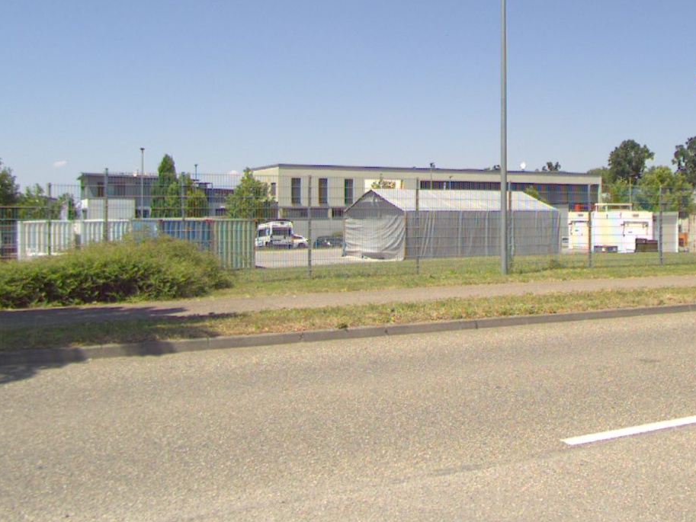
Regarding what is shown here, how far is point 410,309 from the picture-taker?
29.2 feet

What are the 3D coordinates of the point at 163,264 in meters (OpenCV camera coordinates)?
(-2.87, 0.04, 12.10)

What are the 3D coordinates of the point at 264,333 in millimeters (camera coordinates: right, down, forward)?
(-859, 717, 8017)

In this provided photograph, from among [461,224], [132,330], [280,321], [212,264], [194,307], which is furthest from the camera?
[461,224]

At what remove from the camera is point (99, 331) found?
755 cm

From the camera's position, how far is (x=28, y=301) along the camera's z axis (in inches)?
435

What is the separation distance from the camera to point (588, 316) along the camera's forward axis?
9.52 m

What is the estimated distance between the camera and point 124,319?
27.0ft

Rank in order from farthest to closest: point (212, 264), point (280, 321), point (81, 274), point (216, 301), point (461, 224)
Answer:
point (461, 224) > point (212, 264) > point (81, 274) > point (216, 301) > point (280, 321)

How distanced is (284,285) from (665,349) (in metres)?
6.95

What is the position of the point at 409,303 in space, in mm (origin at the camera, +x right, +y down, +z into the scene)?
(784, 501, 9382)

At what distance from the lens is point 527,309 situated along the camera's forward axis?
9.47m

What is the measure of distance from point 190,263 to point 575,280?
22.4 ft

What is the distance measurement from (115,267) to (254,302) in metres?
3.02

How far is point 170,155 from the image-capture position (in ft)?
247

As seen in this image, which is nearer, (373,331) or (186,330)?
(186,330)

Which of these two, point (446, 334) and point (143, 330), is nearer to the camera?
point (143, 330)

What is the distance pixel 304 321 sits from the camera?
8.13 meters

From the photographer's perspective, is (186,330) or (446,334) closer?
(186,330)

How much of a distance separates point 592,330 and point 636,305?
2034 mm

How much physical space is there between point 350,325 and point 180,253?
5.36 metres

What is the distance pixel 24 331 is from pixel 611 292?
7.55 meters

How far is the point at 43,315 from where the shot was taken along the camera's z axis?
8.85m
